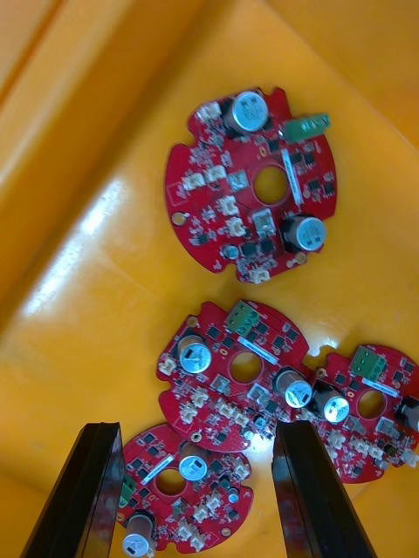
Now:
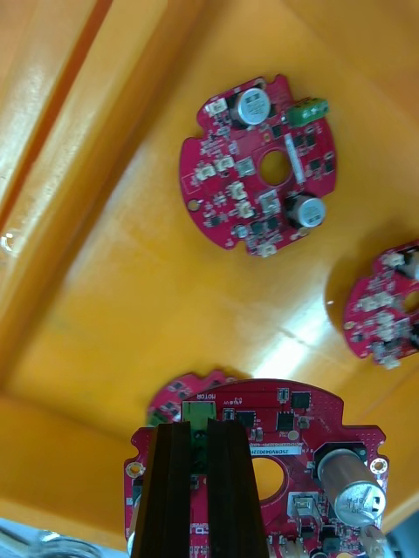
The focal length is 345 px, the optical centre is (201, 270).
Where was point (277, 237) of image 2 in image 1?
[271, 263]
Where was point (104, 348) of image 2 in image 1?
[64, 387]
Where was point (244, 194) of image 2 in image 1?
[236, 210]
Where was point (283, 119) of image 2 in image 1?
[280, 133]
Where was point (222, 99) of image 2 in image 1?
[215, 104]
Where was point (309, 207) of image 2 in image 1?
[308, 227]
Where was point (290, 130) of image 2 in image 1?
[287, 146]
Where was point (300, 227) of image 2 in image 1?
[298, 251]
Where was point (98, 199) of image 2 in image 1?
[71, 208]
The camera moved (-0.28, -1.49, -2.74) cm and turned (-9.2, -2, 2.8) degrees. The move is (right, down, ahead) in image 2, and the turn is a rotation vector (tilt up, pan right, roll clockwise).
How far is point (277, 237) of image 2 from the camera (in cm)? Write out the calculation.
Match in image 1: (271, 263)
Lens distortion: small
Corrected for the turn = (271, 263) rotated by (9.2, 2, -2.8) degrees = (283, 203)
Disparity in y = 203 − 237 = -34 px
Pixels from centre = 203 − 270 = -67 px
Depth = (focal length × move down − pixels from centre × move ahead) / disparity = (345 × (-1.49) − (-67) × (-2.74)) / (-34) = (-514.05 − 183.58) / (-34) = -697.63 / (-34) = 20.5 cm
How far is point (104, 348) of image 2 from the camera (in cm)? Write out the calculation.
Match in image 1: (64, 387)
Lens distortion: small
Corrected for the turn = (64, 387) rotated by (9.2, 2, -2.8) degrees = (87, 333)
Disparity in x = 87 − 104 = -17 px
Pixels from centre = 87 − 201 = -114 px
Depth = (focal length × move right − pixels from centre × move ahead) / disparity = (345 × (-0.28) − (-114) × (-2.74)) / (-17) = (-96.6 − 312.36) / (-17) = -408.96 / (-17) = 24.1 cm
